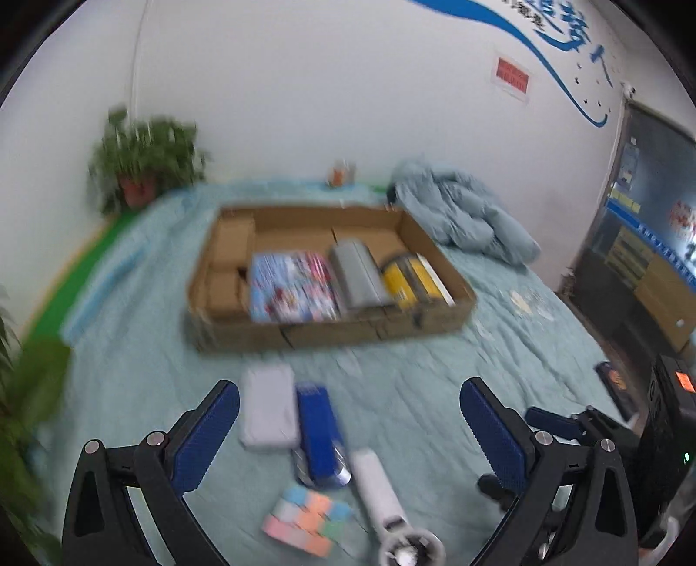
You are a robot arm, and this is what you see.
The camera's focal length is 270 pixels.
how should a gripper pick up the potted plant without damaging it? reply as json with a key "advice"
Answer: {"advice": "grip the pot rather than the leaves, and keep it upright so the soil doesn't spill"}
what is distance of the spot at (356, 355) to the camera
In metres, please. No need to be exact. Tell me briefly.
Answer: Looks like 0.38 metres.
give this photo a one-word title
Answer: tabletop
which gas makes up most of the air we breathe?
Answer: nitrogen
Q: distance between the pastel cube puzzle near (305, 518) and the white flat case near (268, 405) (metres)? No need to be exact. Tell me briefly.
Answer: Estimated: 0.14 metres.
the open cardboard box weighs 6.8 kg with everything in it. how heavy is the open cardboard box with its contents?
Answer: it weighs 6.8 kg with everything in it.
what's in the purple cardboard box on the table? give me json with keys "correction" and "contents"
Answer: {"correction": "the cardboard box is brown, not purple", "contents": ["a colorful printed item", "a grey cylinder-like item", "a yellow and black item"]}
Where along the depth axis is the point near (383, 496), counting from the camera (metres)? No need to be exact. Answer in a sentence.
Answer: The depth is 0.22 metres.
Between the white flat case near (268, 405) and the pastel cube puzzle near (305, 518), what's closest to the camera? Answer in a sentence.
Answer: That would be the pastel cube puzzle.
